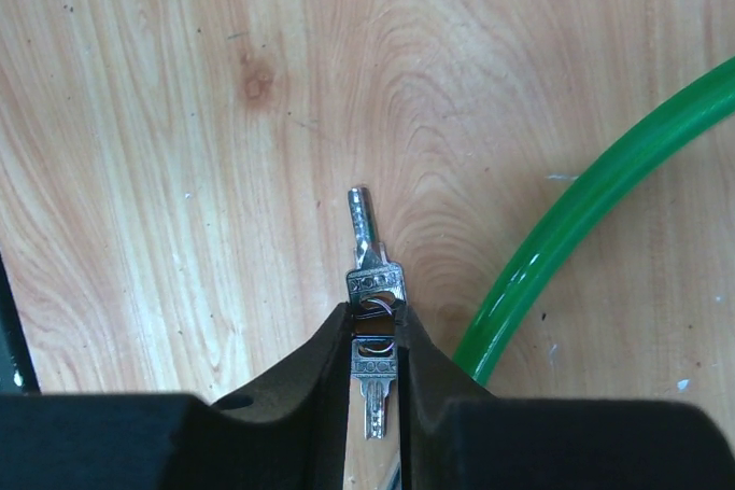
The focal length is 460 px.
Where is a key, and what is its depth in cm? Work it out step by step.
Pixel: (376, 288)
Edge pixels: (376, 226), (376, 438)
Size in the image = 438 - 226 = 212 px
True size: about 7.5 cm
Distance from the camera = focal length * true size / size in the image = 460 * 7.5 / 212 = 16.3 cm
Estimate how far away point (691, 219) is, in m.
0.13
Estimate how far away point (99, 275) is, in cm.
16.9
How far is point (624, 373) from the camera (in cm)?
14.4
